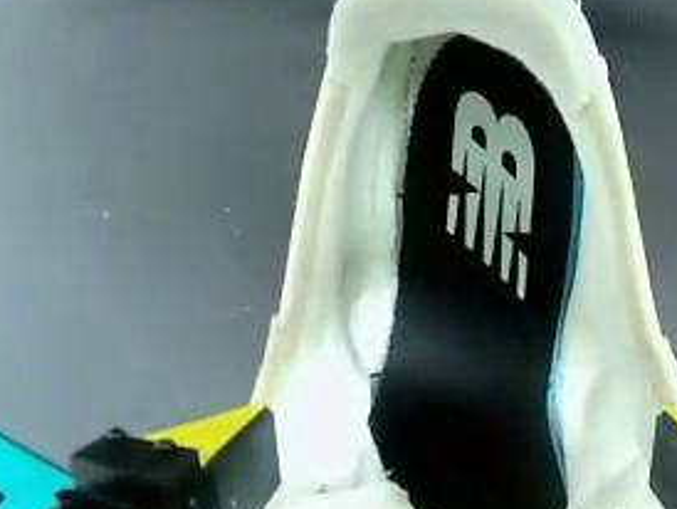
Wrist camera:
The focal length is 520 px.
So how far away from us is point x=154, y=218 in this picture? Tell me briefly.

Estimated at 0.235 m.

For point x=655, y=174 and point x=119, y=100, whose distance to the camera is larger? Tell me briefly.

My answer is point x=119, y=100.

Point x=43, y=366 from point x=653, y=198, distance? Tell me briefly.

They're about 0.347 m apart.

